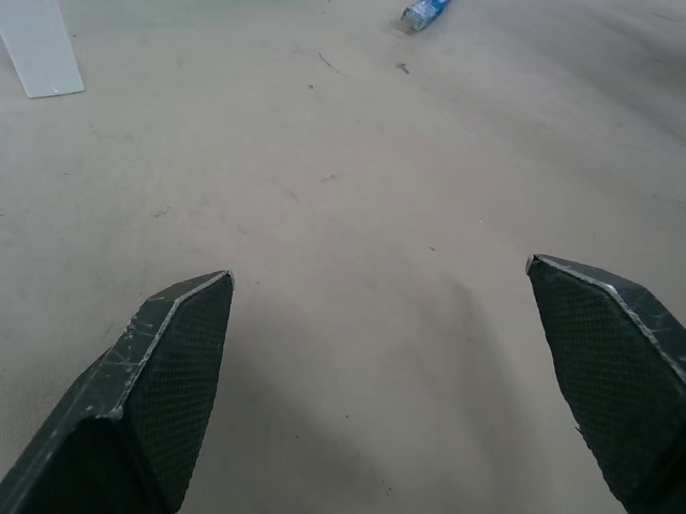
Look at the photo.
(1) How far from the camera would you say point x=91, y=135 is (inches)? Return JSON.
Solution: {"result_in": 5.4}
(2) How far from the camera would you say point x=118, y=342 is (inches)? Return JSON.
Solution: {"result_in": 2.6}
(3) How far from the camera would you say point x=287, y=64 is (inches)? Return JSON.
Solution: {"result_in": 7.3}
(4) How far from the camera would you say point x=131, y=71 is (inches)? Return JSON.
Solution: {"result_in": 6.3}
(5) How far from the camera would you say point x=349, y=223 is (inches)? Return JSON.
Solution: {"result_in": 5.3}
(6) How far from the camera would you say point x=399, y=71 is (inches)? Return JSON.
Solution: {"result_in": 7.8}
